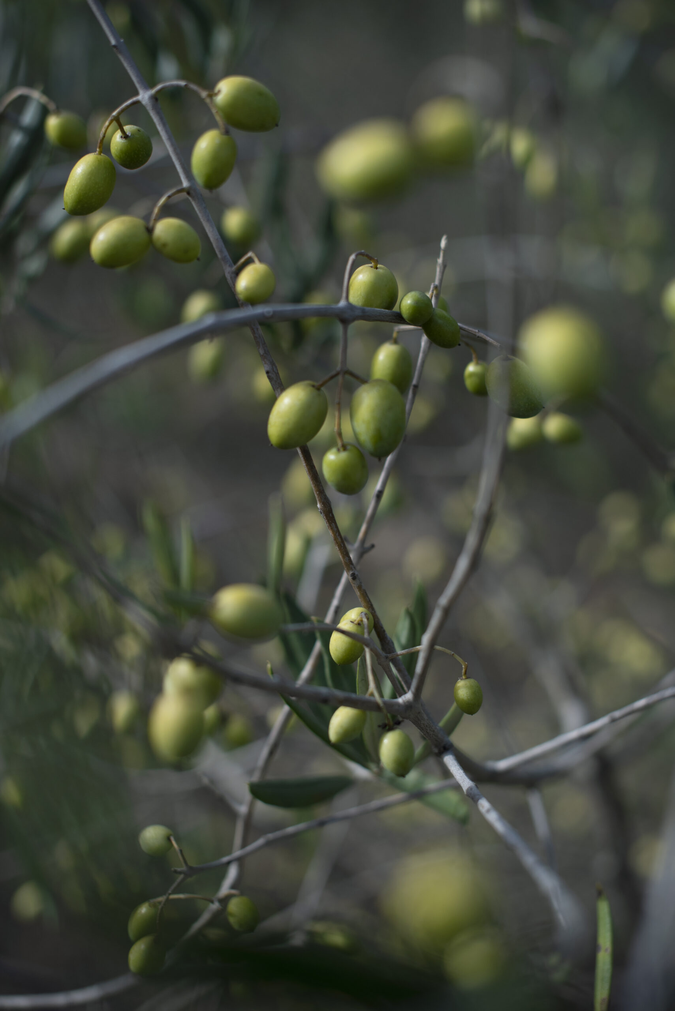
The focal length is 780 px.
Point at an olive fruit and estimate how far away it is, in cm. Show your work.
Location: (367, 162)
Edges: (319, 181), (409, 143)
Span in the image = sqrt((409 - 319)**2 + (181 - 143)**2) = 98 px
Physical span ~ 2.1 cm
Depth = focal length * physical span / span in the image = 780 * 2.1 / 98 = 16.7 cm
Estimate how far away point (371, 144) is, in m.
0.168
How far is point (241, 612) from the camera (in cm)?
15.1
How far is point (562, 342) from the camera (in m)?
0.151
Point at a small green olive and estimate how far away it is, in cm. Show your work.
Location: (297, 416)
Edges: (276, 446), (315, 386)
Span in the image = sqrt((315 - 276)**2 + (446 - 386)**2) = 72 px
Physical span ~ 1.6 cm
Depth = focal length * physical span / span in the image = 780 * 1.6 / 72 = 17.3 cm
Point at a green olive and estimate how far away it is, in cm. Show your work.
Location: (378, 417)
Edges: (375, 379), (381, 457)
Span in the image = sqrt((381 - 375)**2 + (457 - 379)**2) = 78 px
Physical span ~ 1.8 cm
Depth = focal length * physical span / span in the image = 780 * 1.8 / 78 = 18.0 cm
